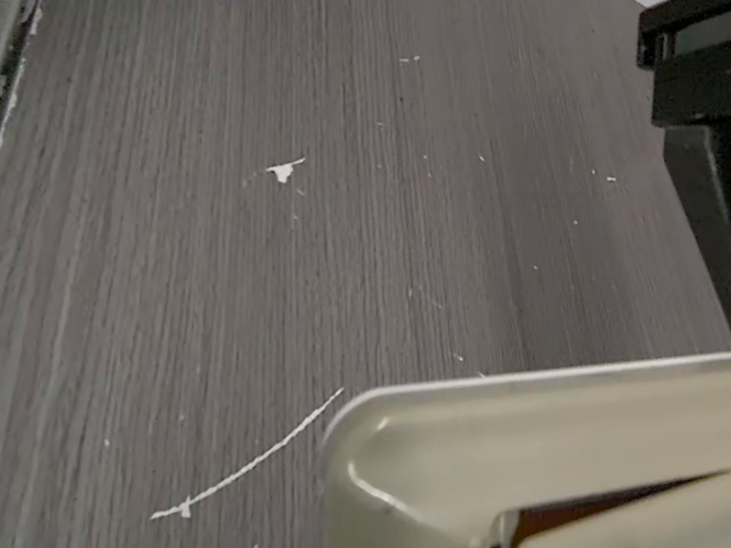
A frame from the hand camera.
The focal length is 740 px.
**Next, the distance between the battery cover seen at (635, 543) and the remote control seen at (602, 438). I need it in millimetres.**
Around 14 mm.

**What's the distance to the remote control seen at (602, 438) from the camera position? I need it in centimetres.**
Around 10.0 cm.

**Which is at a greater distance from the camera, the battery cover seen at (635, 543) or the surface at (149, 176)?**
The surface at (149, 176).

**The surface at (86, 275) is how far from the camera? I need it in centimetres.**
Around 29.2 cm.

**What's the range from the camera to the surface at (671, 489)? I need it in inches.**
Around 4.1 in.

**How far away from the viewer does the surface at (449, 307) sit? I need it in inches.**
Around 14.3 in.

